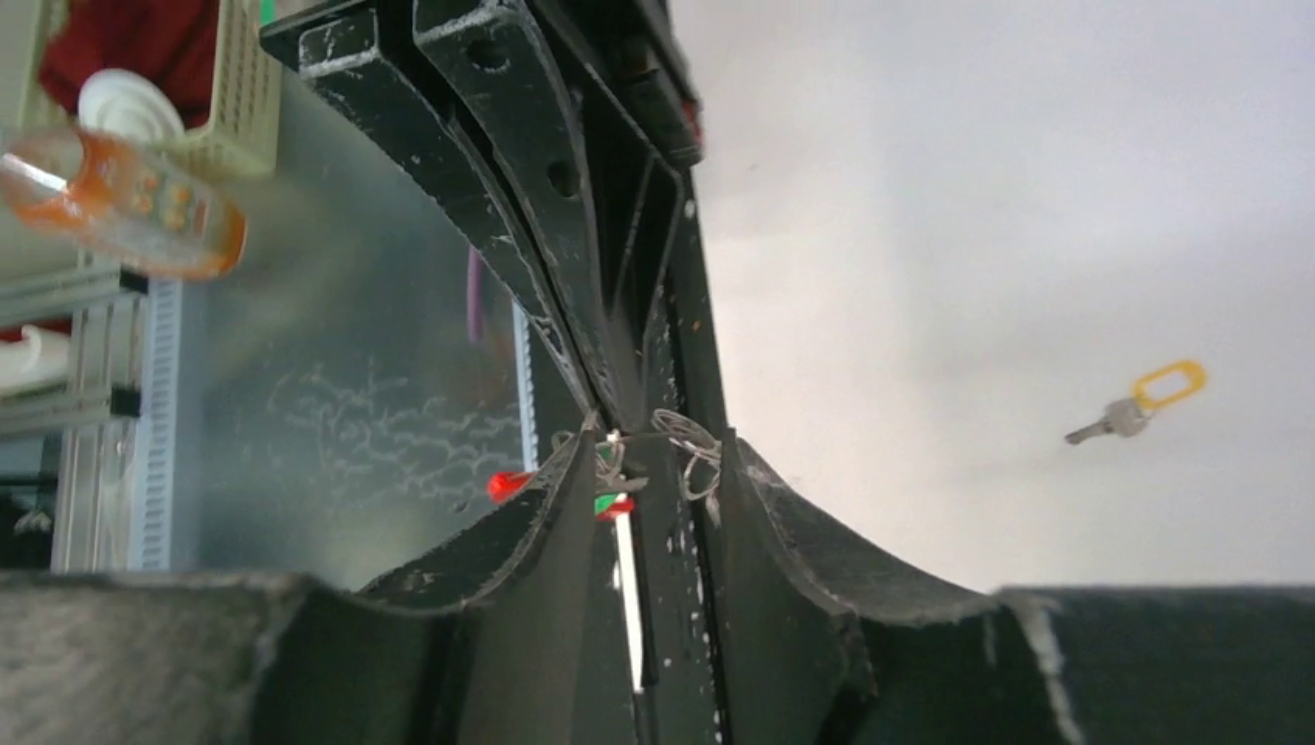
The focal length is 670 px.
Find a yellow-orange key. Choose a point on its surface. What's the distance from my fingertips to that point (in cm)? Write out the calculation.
Where the fingertips would meet: pixel (655, 448), depth: about 14.9 cm
Yellow-orange key: pixel (1185, 368), depth: about 46.3 cm
Ahead = object depth - fingertip depth = 46.3 - 14.9 = 31.4 cm
Right of the fingertips: about 36.7 cm
Down from the fingertips: about -2.0 cm
Total distance = sqrt(ahead^2 + right^2 + down^2) = sqrt(31.4^2 + 36.7^2 + (-2.0)^2) = 48.3 cm
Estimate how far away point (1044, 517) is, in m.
0.461
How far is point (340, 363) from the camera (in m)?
0.581
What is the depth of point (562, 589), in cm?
10.3
